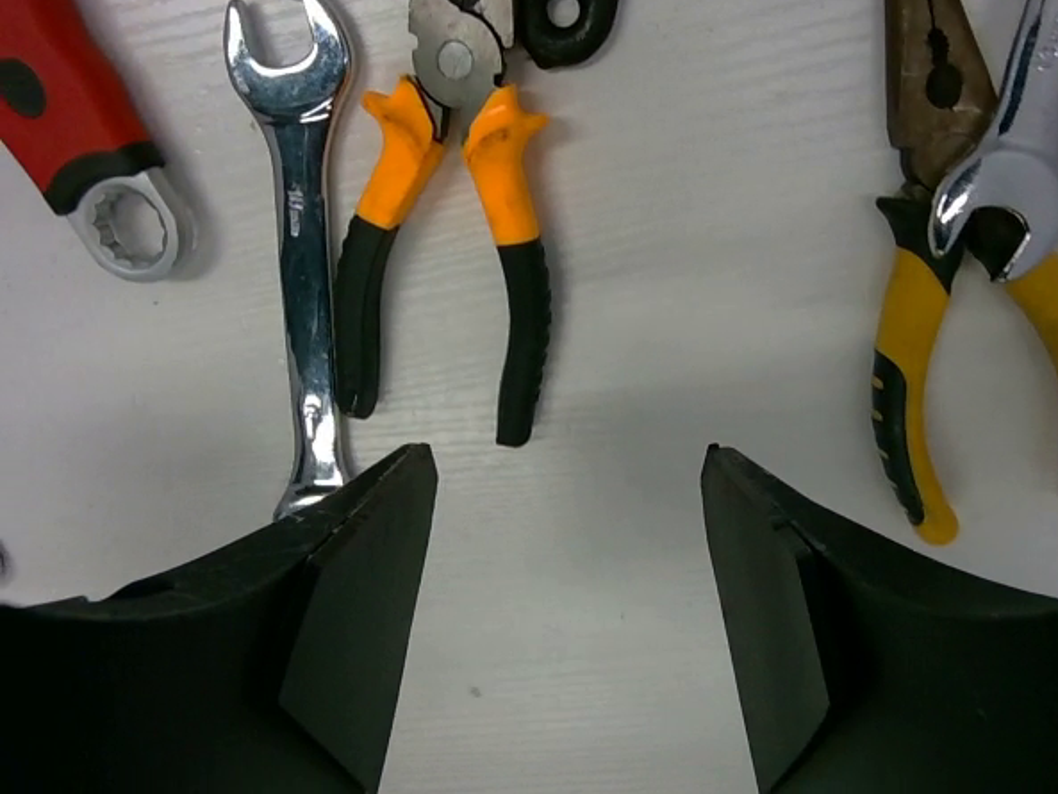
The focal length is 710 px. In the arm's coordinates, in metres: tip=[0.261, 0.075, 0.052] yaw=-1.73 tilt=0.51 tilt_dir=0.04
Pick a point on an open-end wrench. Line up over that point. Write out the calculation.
Open-end wrench: at (295, 99)
Where the gripper would land: (588, 375)
Error right in the picture: about -0.074 m
Error up in the picture: about 0.073 m
Picture right, in the arm's axes = (cos(yaw), sin(yaw)) = (cos(-1.73), sin(-1.73)) = (-0.159, -0.987)
Picture up, in the arm's axes = (-sin(yaw), cos(yaw)) = (0.987, -0.159)
Move = error right * picture right + error up * picture up = -0.074 * (-0.159, -0.987) + 0.073 * (0.987, -0.159) = (0.084, 0.061) m
New position = tip + move = (0.261, 0.075) + (0.084, 0.061) = (0.345, 0.136) m
Distance to move = sqrt(0.084^2 + 0.061^2) = 0.104 m
Lined up to begin with (within 0.02 m)? 0.104 >= 0.02, so no
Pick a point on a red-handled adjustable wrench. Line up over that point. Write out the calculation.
Red-handled adjustable wrench: at (74, 129)
Where the gripper would land: (588, 375)
Error right in the picture: about -0.128 m
Error up in the picture: about 0.068 m
Picture right, in the arm's axes = (cos(yaw), sin(yaw)) = (cos(-1.73), sin(-1.73)) = (-0.159, -0.987)
Picture up, in the arm's axes = (-sin(yaw), cos(yaw)) = (0.987, -0.159)
Move = error right * picture right + error up * picture up = -0.128 * (-0.159, -0.987) + 0.068 * (0.987, -0.159) = (0.087, 0.116) m
New position = tip + move = (0.261, 0.075) + (0.087, 0.116) = (0.348, 0.191) m
Distance to move = sqrt(0.087^2 + 0.116^2) = 0.145 m
Lined up to begin with (within 0.02 m)? 0.145 >= 0.02, so no
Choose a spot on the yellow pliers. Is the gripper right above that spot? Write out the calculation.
Yellow pliers: at (941, 93)
Where the gripper would land: (588, 375)
Error right in the picture: about 0.080 m
Error up in the picture: about 0.073 m
Picture right, in the arm's axes = (cos(yaw), sin(yaw)) = (cos(-1.73), sin(-1.73)) = (-0.159, -0.987)
Picture up, in the arm's axes = (-sin(yaw), cos(yaw)) = (0.987, -0.159)
Move = error right * picture right + error up * picture up = 0.080 * (-0.159, -0.987) + 0.073 * (0.987, -0.159) = (0.059, -0.091) m
New position = tip + move = (0.261, 0.075) + (0.059, -0.091) = (0.320, -0.016) m
Distance to move = sqrt(0.059^2 + (-0.091)^2) = 0.108 m
Lined up (within 0.02 m)? 0.108 >= 0.02, so no
